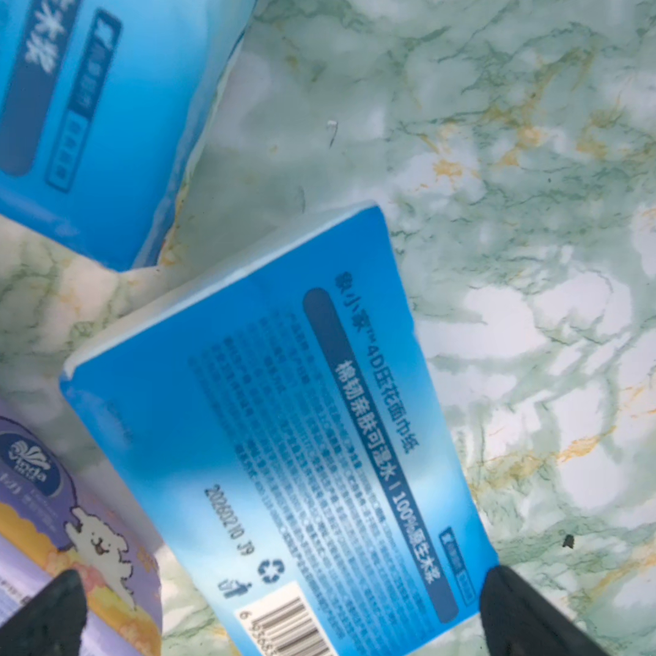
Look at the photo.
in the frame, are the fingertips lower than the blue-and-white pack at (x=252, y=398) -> Yes
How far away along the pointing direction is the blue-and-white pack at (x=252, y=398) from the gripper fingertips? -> About 2.3cm
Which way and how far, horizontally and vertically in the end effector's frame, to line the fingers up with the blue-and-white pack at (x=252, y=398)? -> Left by 0.6cm, then up by 3.5cm
